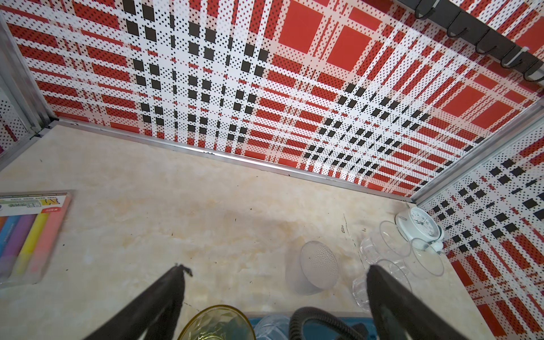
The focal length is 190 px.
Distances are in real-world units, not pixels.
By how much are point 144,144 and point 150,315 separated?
1.703 ft

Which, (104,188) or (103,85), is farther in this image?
(103,85)

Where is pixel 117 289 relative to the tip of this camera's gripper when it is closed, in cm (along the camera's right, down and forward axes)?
(-25.1, 13.0, 20.8)

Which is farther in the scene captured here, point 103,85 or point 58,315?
point 103,85

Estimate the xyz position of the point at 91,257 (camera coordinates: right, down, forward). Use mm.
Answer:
(-305, 139, 317)

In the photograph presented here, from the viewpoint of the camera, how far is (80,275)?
0.30m

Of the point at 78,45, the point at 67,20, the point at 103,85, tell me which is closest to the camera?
the point at 67,20

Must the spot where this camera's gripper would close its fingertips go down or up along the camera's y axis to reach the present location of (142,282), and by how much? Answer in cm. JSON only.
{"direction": "down", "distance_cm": 12.8}

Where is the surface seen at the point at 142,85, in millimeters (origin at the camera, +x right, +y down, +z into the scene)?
(-307, -180, 444)

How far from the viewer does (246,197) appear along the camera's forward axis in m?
0.49

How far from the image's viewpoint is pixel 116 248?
13.20 inches

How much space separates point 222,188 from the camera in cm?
48.6

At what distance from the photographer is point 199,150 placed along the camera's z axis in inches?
22.10

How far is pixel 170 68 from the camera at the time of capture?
1.387ft

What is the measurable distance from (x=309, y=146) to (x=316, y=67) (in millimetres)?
235

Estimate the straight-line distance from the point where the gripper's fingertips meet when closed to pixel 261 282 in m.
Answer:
0.33

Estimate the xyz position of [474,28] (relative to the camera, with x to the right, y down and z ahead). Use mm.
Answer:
(370, -242, 354)

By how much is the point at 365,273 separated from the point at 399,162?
391mm

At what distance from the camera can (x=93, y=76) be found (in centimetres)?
42.1

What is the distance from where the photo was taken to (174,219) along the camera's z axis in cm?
39.9

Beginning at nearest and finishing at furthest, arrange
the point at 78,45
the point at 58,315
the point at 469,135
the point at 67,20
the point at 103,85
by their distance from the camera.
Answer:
the point at 58,315 → the point at 67,20 → the point at 78,45 → the point at 103,85 → the point at 469,135

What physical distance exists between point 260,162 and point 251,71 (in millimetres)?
261

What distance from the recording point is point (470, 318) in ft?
1.63

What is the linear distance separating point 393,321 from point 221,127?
536mm

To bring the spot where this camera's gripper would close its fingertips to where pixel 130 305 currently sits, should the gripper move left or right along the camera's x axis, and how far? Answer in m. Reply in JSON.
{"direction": "left", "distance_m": 0.052}

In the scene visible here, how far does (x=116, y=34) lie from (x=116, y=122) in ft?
0.71

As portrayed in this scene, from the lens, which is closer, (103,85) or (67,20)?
(67,20)
